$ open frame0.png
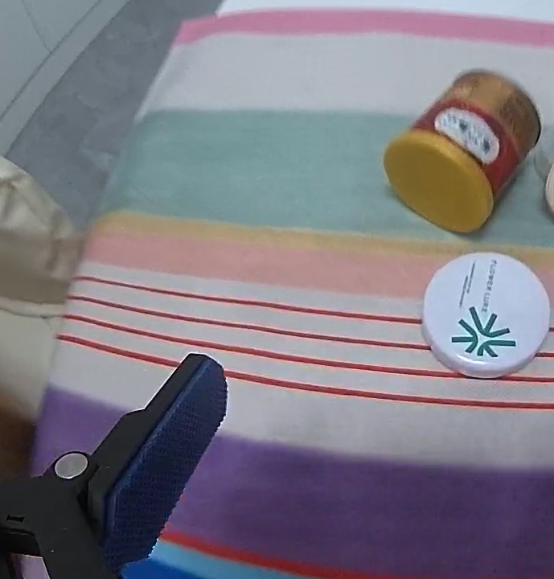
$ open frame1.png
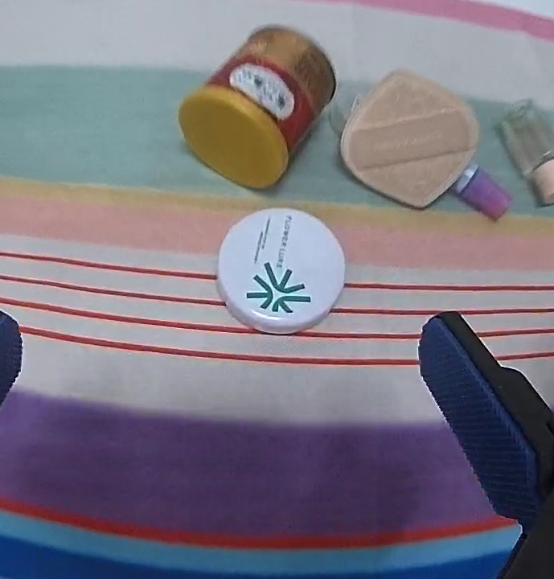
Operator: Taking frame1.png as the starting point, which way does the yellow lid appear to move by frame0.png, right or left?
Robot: right
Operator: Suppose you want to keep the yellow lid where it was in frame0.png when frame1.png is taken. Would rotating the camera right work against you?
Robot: yes
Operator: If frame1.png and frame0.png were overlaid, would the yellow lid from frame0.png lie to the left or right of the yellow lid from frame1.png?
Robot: right
